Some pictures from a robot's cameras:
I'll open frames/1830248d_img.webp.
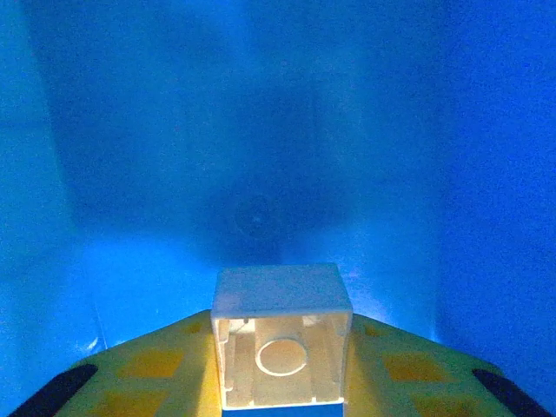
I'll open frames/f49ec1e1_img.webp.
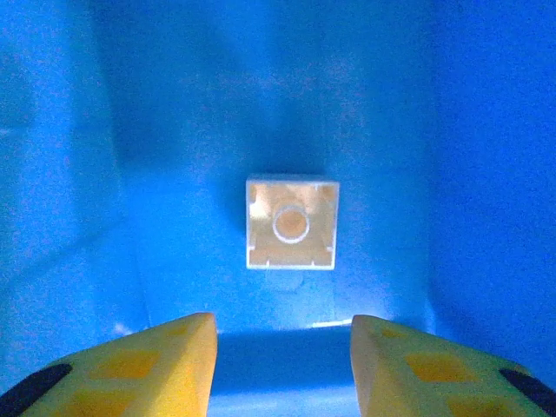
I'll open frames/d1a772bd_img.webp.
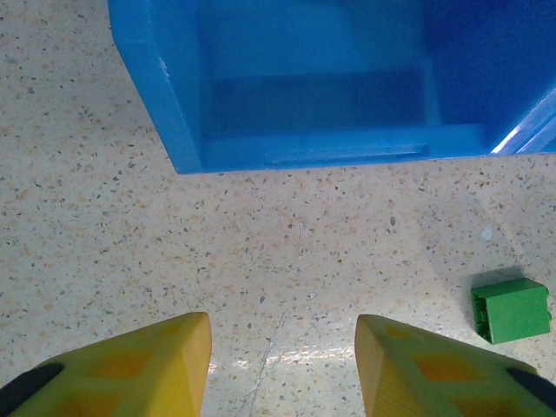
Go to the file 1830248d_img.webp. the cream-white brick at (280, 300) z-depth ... 3.1 inches
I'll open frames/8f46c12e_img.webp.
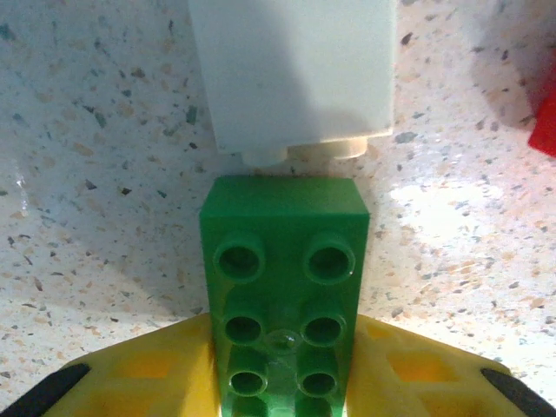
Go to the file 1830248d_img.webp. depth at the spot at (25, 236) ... 3.7 inches
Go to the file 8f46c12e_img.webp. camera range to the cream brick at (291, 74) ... 2.2 inches
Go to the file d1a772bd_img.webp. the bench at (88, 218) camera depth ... 7.9 inches
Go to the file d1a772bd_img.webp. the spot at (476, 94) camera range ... 6.4 inches
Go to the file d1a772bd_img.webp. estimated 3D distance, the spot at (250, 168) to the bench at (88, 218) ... 4.6 inches
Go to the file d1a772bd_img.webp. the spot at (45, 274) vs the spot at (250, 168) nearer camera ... The spot at (250, 168)
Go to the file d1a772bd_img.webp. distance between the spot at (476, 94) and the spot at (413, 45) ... 2.2 inches
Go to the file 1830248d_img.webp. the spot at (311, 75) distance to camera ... 4.1 inches
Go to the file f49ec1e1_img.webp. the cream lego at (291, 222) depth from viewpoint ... 4.6 inches
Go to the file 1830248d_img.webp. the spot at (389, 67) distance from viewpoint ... 4.1 inches
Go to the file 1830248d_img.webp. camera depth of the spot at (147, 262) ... 4.7 inches
